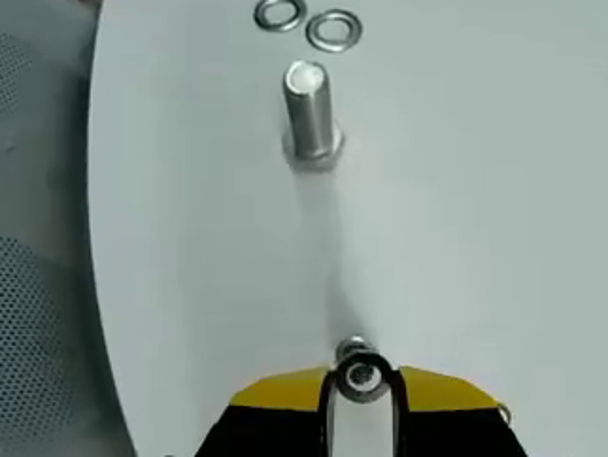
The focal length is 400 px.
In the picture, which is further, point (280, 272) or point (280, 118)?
point (280, 118)

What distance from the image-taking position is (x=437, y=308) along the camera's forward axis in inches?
7.60

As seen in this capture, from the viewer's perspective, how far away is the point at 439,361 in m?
0.186

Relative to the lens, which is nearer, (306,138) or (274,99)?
(306,138)

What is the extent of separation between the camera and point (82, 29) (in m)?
0.261

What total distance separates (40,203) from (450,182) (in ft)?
0.835

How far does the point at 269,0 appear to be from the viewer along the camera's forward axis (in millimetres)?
250

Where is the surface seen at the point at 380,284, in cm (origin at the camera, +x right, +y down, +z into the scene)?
(3.8, 2.8, 19.9)

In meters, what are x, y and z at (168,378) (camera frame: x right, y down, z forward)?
(-0.074, 0.081, 0.197)

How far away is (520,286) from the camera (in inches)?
7.49

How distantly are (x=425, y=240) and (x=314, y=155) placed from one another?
73 mm

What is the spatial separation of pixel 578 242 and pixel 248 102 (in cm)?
21.3

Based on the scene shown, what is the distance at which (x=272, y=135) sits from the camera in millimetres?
224

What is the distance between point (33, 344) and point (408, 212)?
9.04 inches

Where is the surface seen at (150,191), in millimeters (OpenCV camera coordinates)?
(-91, -20, 224)

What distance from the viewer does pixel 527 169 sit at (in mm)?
205

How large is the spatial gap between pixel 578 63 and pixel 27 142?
38.7 cm

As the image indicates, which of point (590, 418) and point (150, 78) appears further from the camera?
point (150, 78)

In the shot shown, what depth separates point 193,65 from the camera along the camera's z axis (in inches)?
9.54

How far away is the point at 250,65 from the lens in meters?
0.237

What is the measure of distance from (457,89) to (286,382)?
0.198 metres
